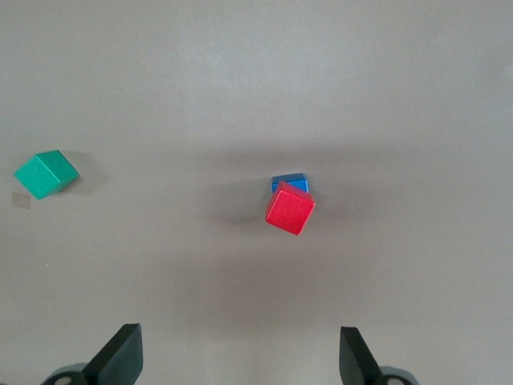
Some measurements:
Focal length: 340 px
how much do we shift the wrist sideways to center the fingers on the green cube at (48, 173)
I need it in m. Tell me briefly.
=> For the green cube at (48, 173): 0.294 m left.
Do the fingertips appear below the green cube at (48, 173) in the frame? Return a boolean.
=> True.
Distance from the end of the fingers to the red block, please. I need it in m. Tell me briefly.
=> That's about 0.274 m.
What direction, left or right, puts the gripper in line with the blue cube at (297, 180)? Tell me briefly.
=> That's right.
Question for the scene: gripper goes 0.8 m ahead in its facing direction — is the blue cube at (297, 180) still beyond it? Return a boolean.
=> False
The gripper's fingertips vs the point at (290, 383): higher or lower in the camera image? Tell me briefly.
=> The gripper's fingertips are higher in the camera image.
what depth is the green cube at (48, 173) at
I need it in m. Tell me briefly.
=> Approximately 0.472 m.
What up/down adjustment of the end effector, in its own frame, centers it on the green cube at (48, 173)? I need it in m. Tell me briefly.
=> You'd move 0.075 m up.
